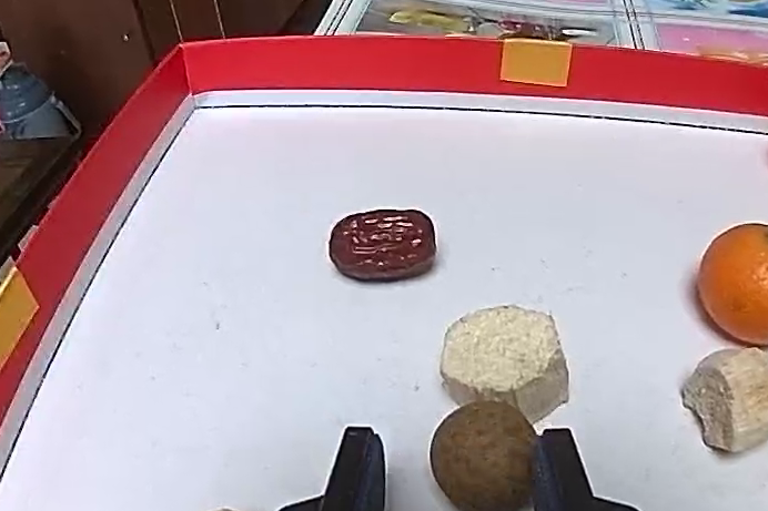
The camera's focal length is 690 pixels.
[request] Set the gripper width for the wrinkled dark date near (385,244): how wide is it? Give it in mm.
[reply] 18
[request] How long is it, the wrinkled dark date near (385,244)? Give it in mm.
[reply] 28
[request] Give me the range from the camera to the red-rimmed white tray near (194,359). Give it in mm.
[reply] 164
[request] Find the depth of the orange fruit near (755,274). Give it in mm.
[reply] 154
